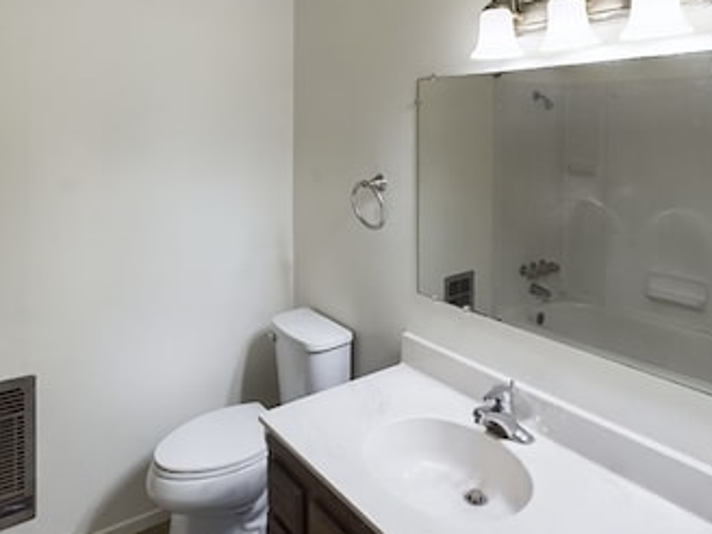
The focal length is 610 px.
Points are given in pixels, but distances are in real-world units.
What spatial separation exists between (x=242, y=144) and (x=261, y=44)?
16.2 inches

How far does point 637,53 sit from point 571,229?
1.38ft

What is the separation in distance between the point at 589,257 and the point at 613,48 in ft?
1.57

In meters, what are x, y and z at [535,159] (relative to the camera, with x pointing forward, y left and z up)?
(1.61, -0.47, 0.28)

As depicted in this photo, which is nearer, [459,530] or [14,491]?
[459,530]

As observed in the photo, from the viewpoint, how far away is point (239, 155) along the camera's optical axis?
8.13 feet

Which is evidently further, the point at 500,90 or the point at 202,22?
the point at 202,22

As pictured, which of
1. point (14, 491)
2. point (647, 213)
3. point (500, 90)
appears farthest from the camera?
point (14, 491)

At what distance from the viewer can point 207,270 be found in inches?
96.5

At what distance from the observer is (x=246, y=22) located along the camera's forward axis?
2.45 metres

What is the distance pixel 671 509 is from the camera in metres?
1.21

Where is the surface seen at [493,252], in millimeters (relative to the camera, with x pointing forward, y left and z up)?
(1731, -394, 38)

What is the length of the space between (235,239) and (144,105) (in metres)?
0.61

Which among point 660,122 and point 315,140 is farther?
point 315,140

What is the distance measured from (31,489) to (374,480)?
1480 millimetres

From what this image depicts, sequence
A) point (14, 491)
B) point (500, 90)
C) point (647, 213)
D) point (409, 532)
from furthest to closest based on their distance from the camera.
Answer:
point (14, 491) > point (500, 90) > point (647, 213) > point (409, 532)

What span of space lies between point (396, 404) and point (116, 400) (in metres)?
1.18

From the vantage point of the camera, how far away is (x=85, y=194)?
2156mm

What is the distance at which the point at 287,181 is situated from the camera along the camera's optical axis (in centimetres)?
261

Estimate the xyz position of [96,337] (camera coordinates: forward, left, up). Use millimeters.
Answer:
(2226, 943, -260)

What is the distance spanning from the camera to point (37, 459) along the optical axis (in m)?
2.14

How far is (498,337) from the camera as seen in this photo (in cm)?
170

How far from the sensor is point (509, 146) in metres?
1.68
